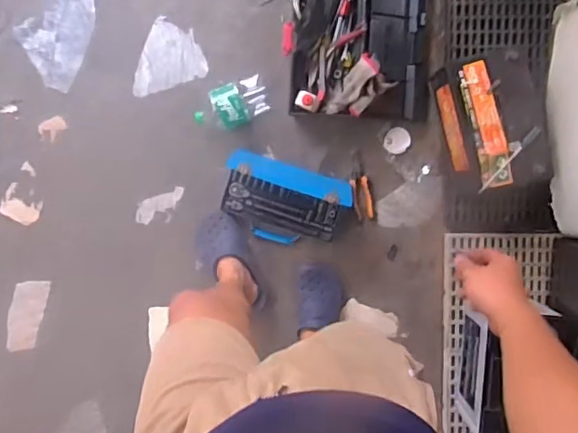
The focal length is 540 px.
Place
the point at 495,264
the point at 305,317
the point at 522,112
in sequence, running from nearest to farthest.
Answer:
the point at 495,264, the point at 522,112, the point at 305,317

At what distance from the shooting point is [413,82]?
135.9cm

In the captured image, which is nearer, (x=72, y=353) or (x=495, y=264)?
(x=495, y=264)

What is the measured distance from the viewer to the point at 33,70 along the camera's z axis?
1391 mm

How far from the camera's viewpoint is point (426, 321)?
1.434 metres

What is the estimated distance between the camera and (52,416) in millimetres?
1422

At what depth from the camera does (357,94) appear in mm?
1257

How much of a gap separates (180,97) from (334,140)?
0.405m

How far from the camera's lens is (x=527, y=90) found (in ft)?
3.862

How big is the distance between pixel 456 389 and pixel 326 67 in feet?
2.868

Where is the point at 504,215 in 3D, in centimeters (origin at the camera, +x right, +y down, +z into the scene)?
(52.8, -0.5, 133.7)

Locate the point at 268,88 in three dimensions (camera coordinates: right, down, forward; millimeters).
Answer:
(-51, -324, 1360)

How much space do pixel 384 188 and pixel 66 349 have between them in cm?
93.0

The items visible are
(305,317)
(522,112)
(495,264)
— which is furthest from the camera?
(305,317)

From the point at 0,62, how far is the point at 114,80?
30.7 cm

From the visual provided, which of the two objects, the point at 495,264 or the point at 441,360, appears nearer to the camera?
the point at 495,264

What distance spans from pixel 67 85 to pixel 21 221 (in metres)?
0.380

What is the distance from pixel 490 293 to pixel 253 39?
962 mm

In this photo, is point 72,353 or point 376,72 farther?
point 72,353

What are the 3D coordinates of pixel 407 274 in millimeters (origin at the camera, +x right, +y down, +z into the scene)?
(313, 152, 1445)

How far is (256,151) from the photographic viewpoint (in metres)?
1.380

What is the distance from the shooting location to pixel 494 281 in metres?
0.664

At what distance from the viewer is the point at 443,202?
1.382 metres
